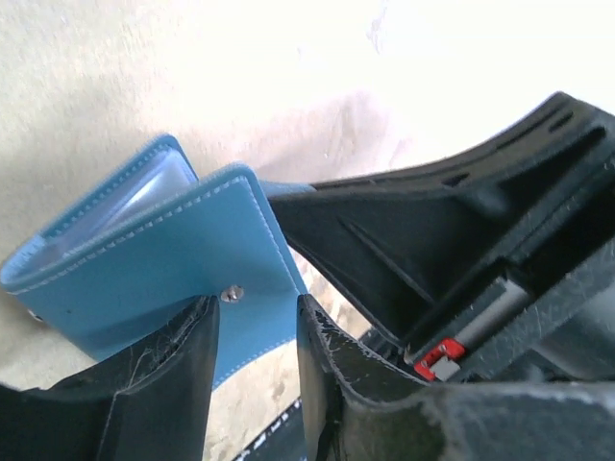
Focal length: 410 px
Input: Is the point at <605, 338> or is the point at <394, 329> the farther one from the camera?
Output: point at <394, 329>
Input: How far is the point at <423, 159> from where the picture was taken? Measure in centimetres. Number only.
Output: 39
Input: Looking at this photo, would you say the point at <556, 163> is nearer to the camera than the point at <408, 111>? (Y/N)
Output: Y.
Input: Depth of the point at <485, 381> from the viewer? Measure in centimetres. Number only.
Output: 14
Input: From this vantage point, how far off is the point at <151, 247>? Measure in centimetres. Number only.
Output: 12
